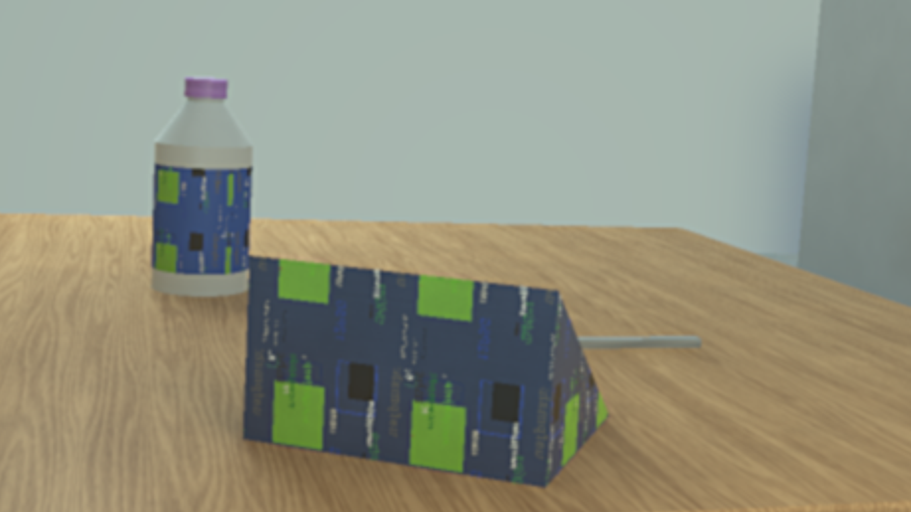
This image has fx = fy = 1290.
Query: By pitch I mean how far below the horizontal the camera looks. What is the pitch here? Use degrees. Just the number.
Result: 9
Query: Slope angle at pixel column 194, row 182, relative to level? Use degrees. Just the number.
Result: 90
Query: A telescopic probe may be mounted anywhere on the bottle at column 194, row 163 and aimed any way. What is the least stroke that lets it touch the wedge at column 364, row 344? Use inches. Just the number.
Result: 9.4
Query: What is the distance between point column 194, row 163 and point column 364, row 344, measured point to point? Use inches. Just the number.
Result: 14.6
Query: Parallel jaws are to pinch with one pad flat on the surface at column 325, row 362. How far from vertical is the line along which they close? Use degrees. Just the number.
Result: 90
